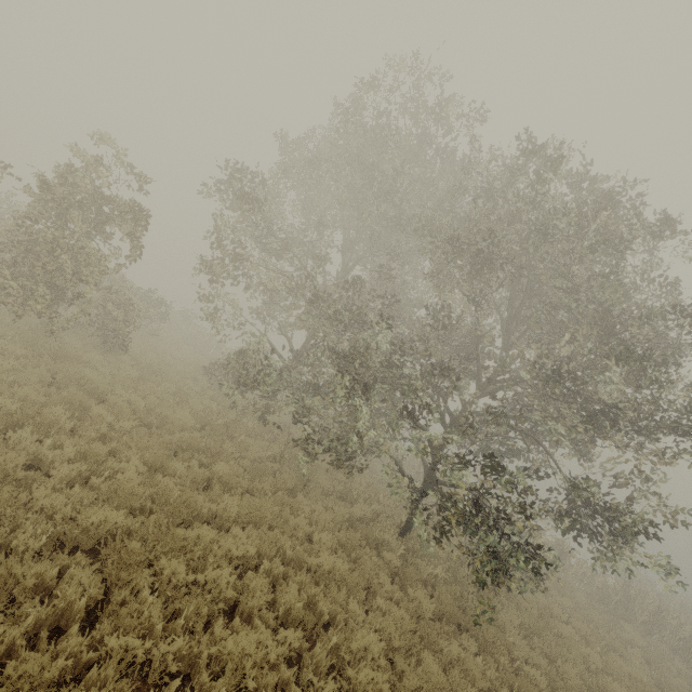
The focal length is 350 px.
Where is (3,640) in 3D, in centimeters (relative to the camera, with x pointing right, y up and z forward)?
(-335, -289, 339)

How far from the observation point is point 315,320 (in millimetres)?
12078

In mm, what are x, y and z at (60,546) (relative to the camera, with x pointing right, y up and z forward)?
(-4049, -2840, 4898)

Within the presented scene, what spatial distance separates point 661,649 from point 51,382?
79.9 ft

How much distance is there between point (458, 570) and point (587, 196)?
11.2 m

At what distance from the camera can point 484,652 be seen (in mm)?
7777

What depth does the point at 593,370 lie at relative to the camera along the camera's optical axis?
8.43 metres

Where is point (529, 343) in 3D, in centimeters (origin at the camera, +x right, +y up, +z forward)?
(537, 8, 1013)

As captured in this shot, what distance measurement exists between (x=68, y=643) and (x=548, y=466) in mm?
13084

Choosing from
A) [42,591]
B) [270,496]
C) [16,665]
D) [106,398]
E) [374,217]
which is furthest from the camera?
[374,217]

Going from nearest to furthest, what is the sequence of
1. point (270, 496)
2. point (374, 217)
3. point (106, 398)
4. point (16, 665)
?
point (16, 665) → point (270, 496) → point (106, 398) → point (374, 217)

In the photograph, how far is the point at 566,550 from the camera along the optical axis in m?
19.0

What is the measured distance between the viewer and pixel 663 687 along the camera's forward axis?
10.5 meters

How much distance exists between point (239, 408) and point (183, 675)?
11.5m

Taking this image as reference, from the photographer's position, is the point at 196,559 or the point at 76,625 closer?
the point at 76,625

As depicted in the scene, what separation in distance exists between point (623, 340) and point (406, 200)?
31.6 ft

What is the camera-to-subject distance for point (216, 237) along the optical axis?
13.0 metres

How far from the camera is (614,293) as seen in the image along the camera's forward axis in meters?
7.89

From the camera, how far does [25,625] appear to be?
348 cm

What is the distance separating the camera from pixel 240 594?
582 cm

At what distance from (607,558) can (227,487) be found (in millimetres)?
9659

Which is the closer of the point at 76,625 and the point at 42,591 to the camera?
the point at 76,625

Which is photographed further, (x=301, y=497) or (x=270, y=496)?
(x=301, y=497)
